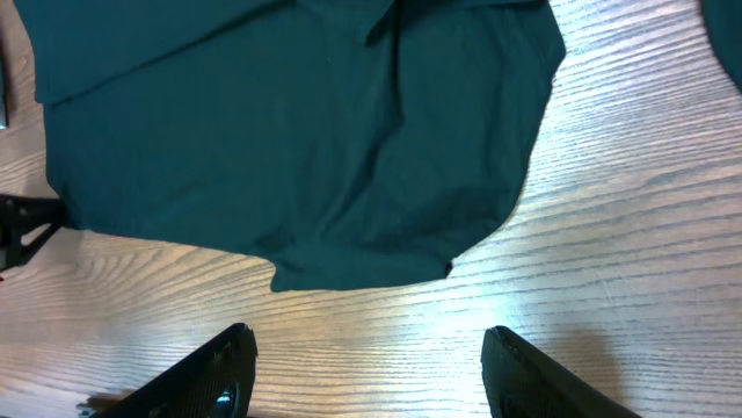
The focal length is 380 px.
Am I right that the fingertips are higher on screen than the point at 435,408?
Yes.
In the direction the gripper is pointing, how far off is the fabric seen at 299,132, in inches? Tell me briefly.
The approach-axis offset between the TCP and the fabric seen at 299,132 is 10.4 in.
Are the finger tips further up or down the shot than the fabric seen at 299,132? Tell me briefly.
In the shot, the finger tips appear further down.
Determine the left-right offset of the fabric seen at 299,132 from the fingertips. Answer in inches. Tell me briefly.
Laterally, the fabric seen at 299,132 lies away from the gripper tips by 2.5 in left.
